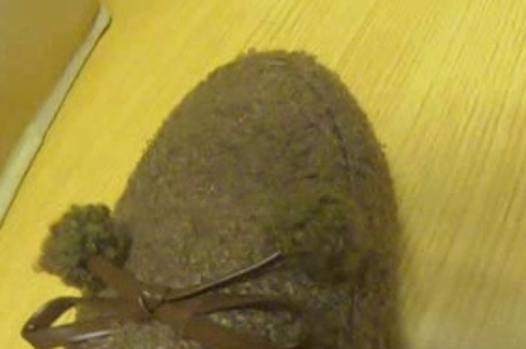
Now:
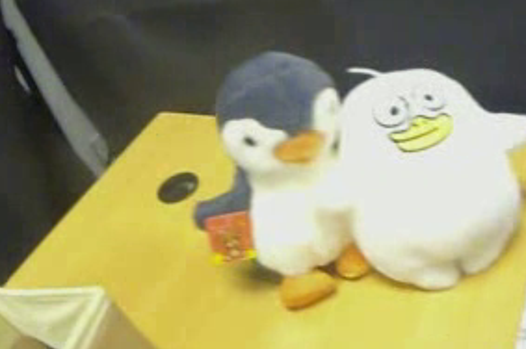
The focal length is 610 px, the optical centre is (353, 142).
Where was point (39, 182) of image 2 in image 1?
out of view
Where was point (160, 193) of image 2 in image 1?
out of view
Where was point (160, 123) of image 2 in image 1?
out of view
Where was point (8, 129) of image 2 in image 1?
out of view
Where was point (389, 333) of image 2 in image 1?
out of view
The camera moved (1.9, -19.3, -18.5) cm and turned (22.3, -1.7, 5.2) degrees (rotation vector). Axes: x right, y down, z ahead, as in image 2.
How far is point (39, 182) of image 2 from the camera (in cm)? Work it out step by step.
Match in image 1: out of view, so can't triangulate
Estimated depth ≈ 107.2 cm
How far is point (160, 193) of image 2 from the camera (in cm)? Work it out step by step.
Match in image 1: out of view, so can't triangulate
Estimated depth ≈ 72.7 cm
